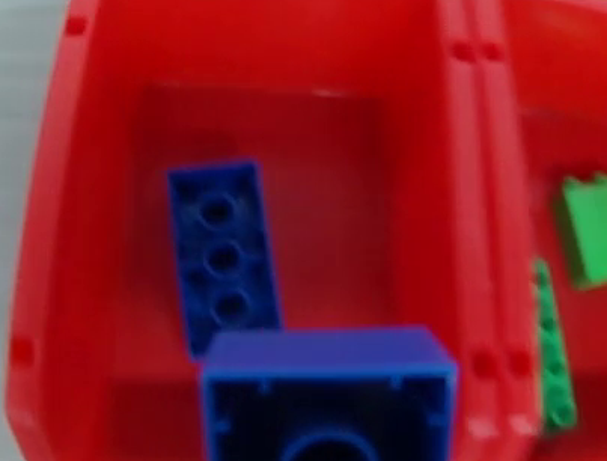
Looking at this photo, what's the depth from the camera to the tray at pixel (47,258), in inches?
About 5.6 inches.
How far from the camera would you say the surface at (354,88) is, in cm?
About 24.1 centimetres.
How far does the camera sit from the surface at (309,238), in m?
About 0.231 metres.
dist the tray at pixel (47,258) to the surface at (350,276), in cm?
About 11.7 centimetres.
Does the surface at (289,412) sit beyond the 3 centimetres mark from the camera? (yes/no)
Yes.
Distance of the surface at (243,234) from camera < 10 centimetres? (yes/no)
No.
